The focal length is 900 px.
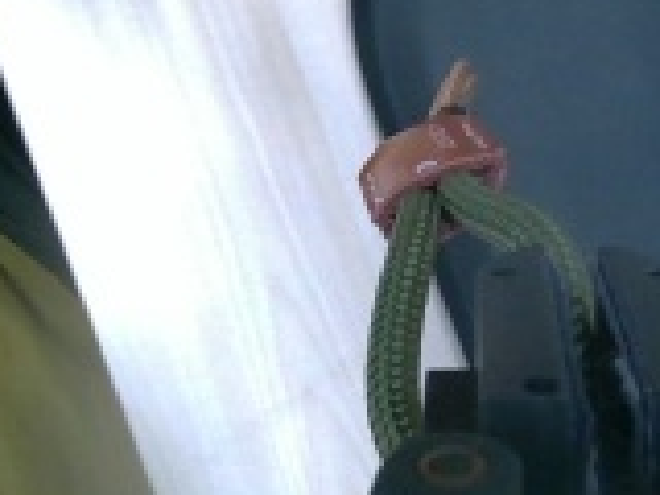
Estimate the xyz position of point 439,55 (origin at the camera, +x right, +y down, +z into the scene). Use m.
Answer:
(0.039, -0.067, 0.313)

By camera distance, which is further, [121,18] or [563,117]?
[121,18]

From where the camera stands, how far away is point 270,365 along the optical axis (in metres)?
0.335

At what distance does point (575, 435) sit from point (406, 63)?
25.3 cm

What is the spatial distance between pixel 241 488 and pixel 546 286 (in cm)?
26.2

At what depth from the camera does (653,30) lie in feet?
0.960

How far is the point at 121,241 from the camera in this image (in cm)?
34.7

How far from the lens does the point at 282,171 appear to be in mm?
331

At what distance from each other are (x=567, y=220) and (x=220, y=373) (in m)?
0.138

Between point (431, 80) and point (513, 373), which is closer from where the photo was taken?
point (513, 373)

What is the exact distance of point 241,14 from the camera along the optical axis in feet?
1.092

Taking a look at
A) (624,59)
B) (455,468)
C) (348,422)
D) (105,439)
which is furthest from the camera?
(105,439)

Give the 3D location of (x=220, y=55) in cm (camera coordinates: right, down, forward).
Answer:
(-3.7, -6.9, 33.5)

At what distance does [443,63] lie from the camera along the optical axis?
312mm

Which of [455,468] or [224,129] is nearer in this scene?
[455,468]

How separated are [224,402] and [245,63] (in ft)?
0.403

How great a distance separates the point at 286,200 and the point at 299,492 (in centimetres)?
10.7

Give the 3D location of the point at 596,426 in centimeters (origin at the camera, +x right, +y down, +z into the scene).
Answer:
(2.8, 1.9, 9.0)

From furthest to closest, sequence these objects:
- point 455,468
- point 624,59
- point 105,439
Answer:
point 105,439, point 624,59, point 455,468

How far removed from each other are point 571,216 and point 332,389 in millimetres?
106

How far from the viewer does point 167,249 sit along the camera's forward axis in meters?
0.343

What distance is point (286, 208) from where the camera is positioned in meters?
0.331

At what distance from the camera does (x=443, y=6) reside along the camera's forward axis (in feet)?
1.023
